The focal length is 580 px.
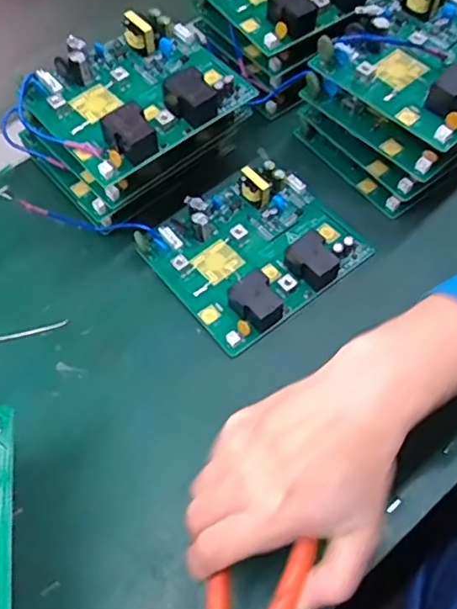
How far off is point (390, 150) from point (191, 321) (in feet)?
0.582

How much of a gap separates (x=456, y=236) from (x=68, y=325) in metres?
0.282

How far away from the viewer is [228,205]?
0.437 m

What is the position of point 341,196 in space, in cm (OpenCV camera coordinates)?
(8.5, -8.2, 44.1)

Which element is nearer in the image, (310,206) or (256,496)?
(256,496)

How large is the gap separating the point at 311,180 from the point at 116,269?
165 mm

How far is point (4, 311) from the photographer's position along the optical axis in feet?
1.338

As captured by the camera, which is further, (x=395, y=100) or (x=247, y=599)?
(x=395, y=100)

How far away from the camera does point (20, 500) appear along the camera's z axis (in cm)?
34.3

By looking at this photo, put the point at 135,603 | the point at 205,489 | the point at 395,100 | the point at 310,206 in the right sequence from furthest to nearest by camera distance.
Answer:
the point at 310,206 > the point at 395,100 > the point at 135,603 > the point at 205,489

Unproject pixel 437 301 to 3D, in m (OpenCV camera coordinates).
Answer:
(0.103, -0.002, 0.291)

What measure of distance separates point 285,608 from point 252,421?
7.8 cm

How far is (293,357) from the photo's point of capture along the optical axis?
0.377m

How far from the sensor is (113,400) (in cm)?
36.7

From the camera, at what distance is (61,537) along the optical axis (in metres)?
0.333

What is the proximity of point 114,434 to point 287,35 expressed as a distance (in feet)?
0.986

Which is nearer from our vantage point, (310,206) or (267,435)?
(267,435)

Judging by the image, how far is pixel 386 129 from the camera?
1.292ft

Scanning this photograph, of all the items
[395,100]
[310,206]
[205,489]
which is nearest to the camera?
[205,489]

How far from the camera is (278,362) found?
0.374m

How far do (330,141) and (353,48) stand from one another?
73 millimetres

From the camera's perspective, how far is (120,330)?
0.394m

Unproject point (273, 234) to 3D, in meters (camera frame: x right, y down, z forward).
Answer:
(0.032, -0.052, 0.425)
